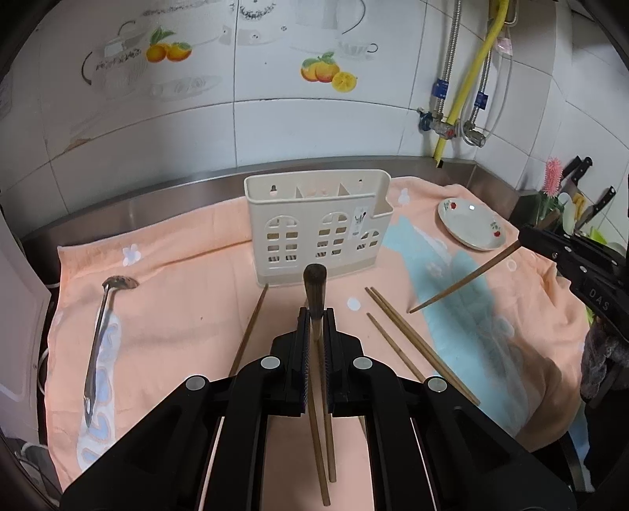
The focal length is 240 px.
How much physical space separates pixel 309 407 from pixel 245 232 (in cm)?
27.5

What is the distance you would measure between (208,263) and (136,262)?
132mm

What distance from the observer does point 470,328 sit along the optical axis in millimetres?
307

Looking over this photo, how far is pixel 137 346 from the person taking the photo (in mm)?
227

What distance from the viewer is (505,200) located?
503mm

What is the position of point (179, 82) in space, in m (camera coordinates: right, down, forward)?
(-0.186, -0.232, 0.226)

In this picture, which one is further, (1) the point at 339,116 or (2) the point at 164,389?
(1) the point at 339,116

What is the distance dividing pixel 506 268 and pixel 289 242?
0.460 metres

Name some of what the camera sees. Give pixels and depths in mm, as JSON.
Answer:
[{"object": "peach towel", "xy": [177, 315], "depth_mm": 280}]

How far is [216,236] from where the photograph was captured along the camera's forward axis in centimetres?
35.6

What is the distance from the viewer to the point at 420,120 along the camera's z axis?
0.423 m

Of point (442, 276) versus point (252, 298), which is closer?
point (252, 298)

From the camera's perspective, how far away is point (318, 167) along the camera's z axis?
396 millimetres

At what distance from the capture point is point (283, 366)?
74 millimetres

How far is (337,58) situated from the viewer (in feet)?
0.940

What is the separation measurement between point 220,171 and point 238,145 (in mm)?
51

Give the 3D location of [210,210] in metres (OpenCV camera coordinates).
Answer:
(-0.166, -0.067, 0.346)

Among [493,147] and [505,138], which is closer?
[505,138]
